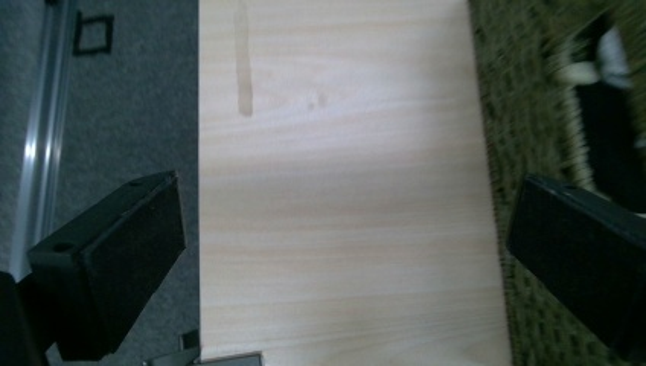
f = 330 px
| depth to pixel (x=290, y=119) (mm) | 222 |
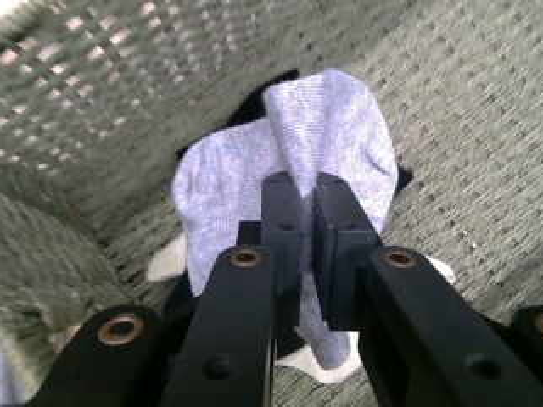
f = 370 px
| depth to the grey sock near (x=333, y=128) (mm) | 141 |
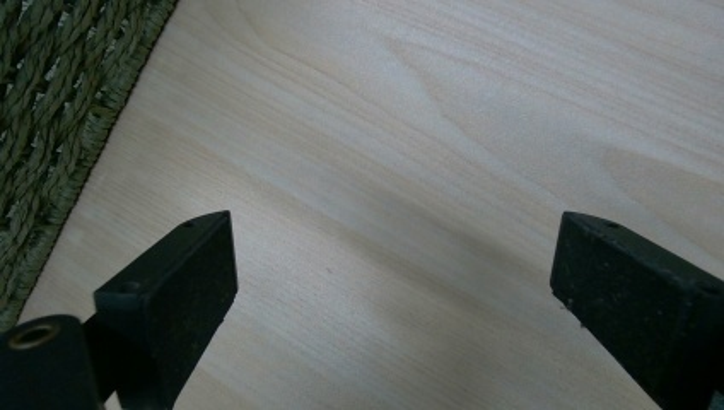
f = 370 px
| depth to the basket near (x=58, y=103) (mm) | 132 |
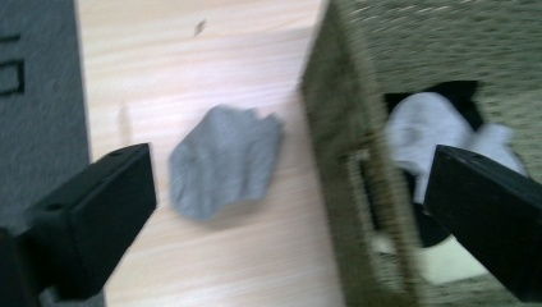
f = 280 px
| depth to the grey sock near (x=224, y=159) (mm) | 213 |
